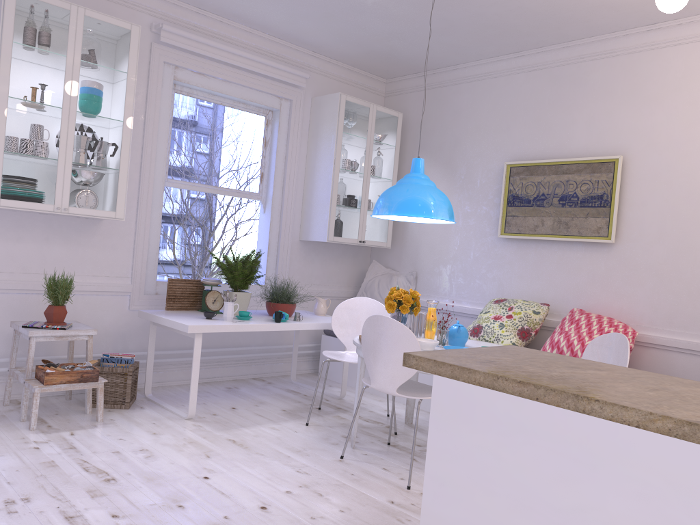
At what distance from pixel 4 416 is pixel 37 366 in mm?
383

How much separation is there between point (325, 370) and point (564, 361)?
11.8 ft

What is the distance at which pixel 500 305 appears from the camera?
474cm

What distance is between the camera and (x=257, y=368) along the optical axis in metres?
5.35

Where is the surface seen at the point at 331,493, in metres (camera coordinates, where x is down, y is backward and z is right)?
(1.11, -2.89, -0.09)

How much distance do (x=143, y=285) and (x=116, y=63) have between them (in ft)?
5.29

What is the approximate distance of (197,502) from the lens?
2664mm

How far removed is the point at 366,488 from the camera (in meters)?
3.00

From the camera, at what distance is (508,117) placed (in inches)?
202

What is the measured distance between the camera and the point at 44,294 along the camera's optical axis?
3.74 metres

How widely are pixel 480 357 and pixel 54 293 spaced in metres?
2.84

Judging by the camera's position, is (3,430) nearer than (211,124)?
Yes

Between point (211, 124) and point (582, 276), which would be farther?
point (211, 124)

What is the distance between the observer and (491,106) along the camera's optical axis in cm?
526

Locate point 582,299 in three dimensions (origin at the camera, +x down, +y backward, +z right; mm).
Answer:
(276, -4567, 1748)

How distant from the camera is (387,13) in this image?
4.44m

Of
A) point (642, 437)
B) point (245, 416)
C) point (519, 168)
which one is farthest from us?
point (519, 168)

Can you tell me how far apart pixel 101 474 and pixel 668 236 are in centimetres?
378

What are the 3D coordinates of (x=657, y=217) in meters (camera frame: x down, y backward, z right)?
(-0.31, -4.20, 2.13)

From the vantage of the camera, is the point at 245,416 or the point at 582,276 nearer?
the point at 245,416

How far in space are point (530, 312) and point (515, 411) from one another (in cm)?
304

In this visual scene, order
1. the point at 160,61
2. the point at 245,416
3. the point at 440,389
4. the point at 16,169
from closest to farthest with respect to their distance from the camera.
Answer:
the point at 440,389 → the point at 16,169 → the point at 245,416 → the point at 160,61

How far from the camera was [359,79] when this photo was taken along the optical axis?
19.5ft
